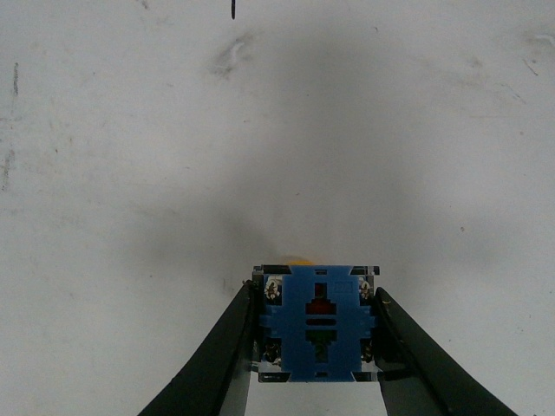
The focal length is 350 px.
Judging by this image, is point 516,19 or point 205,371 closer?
point 205,371

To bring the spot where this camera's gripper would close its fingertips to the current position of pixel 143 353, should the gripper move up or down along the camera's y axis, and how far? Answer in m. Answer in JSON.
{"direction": "down", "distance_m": 0.044}

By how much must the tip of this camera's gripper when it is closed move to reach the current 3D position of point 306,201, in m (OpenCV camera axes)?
(0.005, -0.027, 0.072)

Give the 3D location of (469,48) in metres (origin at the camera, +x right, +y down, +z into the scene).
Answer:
(0.106, -0.091, 0.190)

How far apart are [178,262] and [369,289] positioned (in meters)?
0.106

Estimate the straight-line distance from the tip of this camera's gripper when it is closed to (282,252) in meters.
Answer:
0.067

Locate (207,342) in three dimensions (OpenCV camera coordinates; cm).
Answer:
(-1.5, 2.8, 7.4)

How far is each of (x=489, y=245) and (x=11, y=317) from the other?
234mm

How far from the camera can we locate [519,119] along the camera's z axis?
7.12 inches

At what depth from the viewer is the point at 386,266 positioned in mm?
167

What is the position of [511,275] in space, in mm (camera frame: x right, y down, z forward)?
(113, 30, 166)

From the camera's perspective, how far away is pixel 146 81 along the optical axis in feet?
0.616

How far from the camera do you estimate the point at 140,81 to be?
0.616ft

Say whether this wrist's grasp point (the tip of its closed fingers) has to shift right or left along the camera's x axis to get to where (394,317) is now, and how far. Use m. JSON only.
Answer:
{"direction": "right", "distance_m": 0.019}

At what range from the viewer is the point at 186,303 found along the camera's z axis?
6.48 inches

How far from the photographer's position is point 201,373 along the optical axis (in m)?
0.066

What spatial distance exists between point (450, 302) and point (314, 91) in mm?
127

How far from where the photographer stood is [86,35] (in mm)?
194

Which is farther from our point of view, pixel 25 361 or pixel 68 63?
pixel 68 63

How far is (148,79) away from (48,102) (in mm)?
55

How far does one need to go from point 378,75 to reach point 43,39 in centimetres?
18.9

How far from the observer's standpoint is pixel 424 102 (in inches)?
7.22

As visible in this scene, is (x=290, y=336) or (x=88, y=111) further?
(x=88, y=111)

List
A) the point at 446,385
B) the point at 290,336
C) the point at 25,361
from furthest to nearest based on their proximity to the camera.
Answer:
the point at 25,361
the point at 290,336
the point at 446,385

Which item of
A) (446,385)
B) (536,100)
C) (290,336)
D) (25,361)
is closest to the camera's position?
(446,385)

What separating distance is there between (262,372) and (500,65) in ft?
0.659

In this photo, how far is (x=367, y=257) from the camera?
0.551 feet
